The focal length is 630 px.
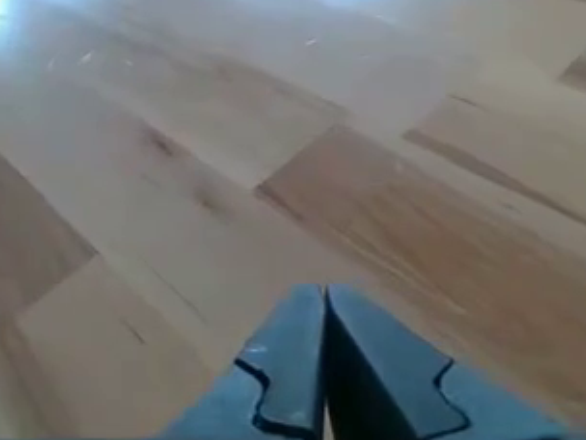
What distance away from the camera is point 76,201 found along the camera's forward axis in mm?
200

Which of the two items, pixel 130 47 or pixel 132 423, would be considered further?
pixel 130 47

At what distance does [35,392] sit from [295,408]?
11.4 cm

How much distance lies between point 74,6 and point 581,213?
248 mm

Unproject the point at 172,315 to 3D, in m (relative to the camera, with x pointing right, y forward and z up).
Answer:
(-0.032, 0.163, -0.025)

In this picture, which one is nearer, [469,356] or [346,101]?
[469,356]

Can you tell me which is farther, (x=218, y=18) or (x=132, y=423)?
(x=218, y=18)

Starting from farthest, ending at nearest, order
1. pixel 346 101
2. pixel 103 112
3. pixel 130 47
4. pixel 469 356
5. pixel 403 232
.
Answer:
pixel 130 47 > pixel 103 112 > pixel 346 101 > pixel 403 232 > pixel 469 356

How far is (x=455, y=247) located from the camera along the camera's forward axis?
16.1cm

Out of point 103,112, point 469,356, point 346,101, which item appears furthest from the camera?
point 103,112

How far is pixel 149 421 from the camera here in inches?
5.68

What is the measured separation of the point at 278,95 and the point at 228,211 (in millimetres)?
54

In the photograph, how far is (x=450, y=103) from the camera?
0.650 ft

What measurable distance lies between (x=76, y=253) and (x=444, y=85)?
12.7 centimetres

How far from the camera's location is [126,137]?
0.22 m

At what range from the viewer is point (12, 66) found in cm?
26.9

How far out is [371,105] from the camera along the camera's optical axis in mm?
205

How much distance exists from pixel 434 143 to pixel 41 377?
0.415ft

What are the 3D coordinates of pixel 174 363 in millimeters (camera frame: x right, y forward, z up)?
(-29, 153, -35)

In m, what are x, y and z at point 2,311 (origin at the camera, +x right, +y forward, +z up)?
(-0.083, 0.175, -0.026)

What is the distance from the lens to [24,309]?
0.572ft

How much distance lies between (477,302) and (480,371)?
1.8 centimetres

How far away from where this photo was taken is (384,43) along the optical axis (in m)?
0.23
